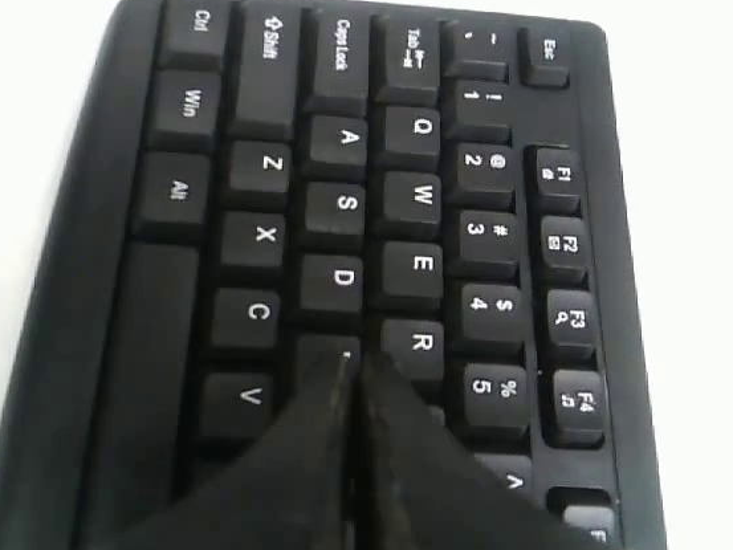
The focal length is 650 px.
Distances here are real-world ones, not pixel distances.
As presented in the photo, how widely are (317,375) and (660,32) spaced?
0.578 feet

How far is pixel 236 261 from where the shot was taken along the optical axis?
0.489 ft

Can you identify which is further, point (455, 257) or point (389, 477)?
point (455, 257)

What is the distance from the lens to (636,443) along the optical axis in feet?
0.50

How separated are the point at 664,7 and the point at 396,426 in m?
0.19

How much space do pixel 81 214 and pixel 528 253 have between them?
0.354ft

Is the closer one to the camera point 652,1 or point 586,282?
point 586,282

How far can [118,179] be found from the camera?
155 millimetres

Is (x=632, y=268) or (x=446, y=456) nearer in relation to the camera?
(x=446, y=456)

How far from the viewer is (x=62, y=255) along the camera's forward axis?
5.89 inches

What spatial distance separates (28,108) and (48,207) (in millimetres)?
30

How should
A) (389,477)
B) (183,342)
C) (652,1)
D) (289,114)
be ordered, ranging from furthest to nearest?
(652,1), (289,114), (183,342), (389,477)

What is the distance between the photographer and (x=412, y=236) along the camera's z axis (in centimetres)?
16.0

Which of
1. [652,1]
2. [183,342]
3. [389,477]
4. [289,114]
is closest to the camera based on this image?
[389,477]

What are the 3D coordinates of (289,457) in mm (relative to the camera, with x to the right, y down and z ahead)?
(-9, 22, 79)

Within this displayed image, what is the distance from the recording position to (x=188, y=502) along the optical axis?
0.07 meters

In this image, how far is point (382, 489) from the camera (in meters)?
0.07

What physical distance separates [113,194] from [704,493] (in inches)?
6.35

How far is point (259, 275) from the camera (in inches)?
5.91

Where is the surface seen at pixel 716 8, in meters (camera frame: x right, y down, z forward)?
(0.116, -0.089, 0.219)

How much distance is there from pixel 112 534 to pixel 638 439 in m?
0.11

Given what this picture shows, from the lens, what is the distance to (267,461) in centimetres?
7.8

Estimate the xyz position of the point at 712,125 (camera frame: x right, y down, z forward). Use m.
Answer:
(0.106, -0.046, 0.204)
